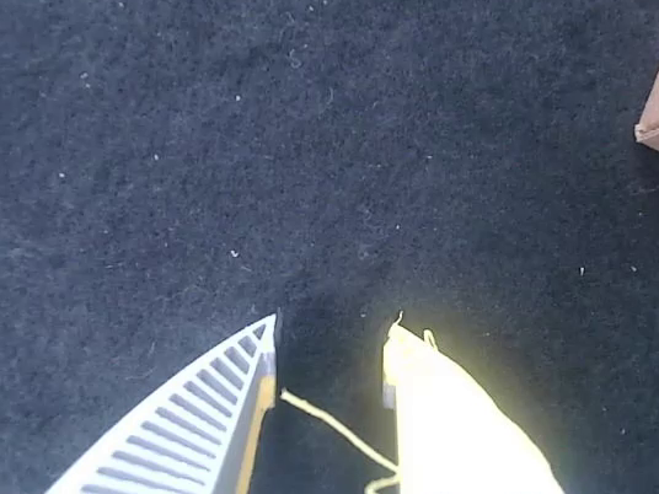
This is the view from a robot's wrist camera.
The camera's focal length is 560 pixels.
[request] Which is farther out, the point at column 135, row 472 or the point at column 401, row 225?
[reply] The point at column 401, row 225.
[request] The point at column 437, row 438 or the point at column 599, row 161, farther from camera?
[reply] The point at column 599, row 161.
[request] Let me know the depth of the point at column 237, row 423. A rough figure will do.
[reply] 9 cm.
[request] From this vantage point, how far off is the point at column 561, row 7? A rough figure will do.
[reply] 15 cm.
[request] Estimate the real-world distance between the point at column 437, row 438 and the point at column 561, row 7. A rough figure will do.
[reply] 12 cm.
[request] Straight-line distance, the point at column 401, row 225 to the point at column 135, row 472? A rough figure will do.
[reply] 8 cm.
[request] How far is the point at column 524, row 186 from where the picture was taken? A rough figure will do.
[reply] 14 cm.
